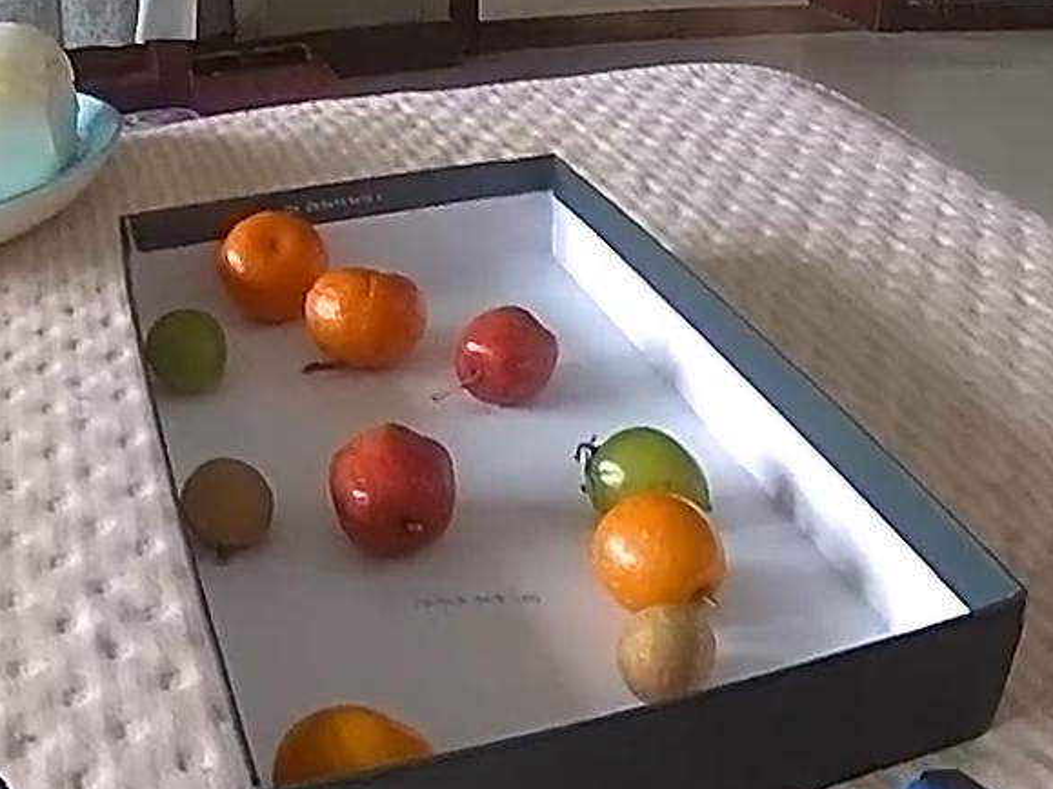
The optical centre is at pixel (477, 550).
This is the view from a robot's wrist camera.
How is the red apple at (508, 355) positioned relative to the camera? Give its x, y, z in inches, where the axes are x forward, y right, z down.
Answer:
[16.6, 0.6, -1.3]
